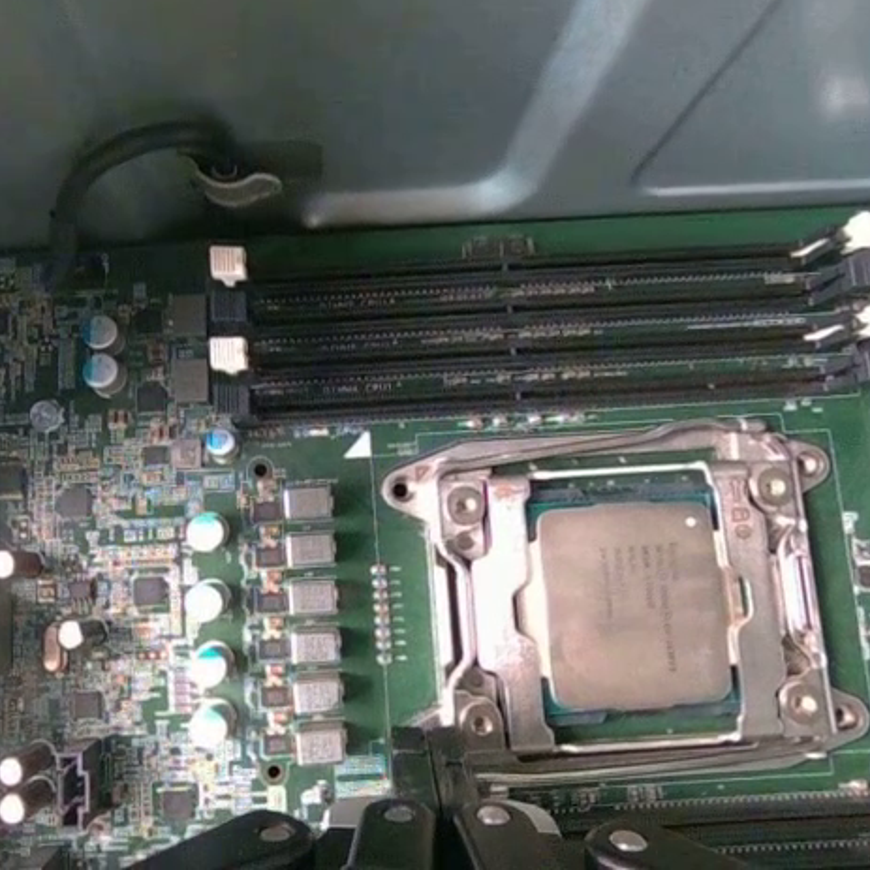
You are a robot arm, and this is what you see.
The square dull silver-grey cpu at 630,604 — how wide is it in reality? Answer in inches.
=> 1.5in.
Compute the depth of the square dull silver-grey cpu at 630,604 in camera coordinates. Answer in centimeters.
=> 15.8cm.
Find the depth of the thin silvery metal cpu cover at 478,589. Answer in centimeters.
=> 16.1cm.
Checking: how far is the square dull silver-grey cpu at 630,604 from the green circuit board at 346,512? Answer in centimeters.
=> 6.4cm.
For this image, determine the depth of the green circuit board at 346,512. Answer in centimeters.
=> 17.0cm.
